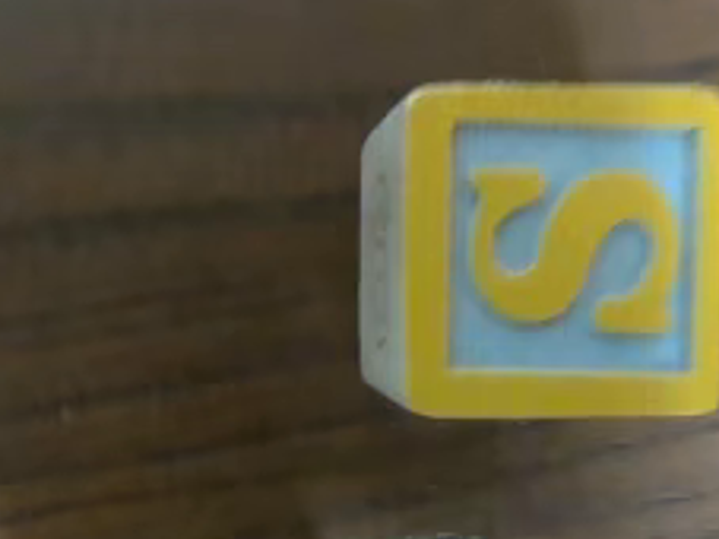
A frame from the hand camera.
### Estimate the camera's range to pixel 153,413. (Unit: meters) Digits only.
0.120

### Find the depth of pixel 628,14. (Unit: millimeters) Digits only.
130

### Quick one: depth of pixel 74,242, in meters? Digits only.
0.120

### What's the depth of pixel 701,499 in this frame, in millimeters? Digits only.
129

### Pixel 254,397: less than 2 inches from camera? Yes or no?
no

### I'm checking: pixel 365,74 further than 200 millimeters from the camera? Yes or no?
no

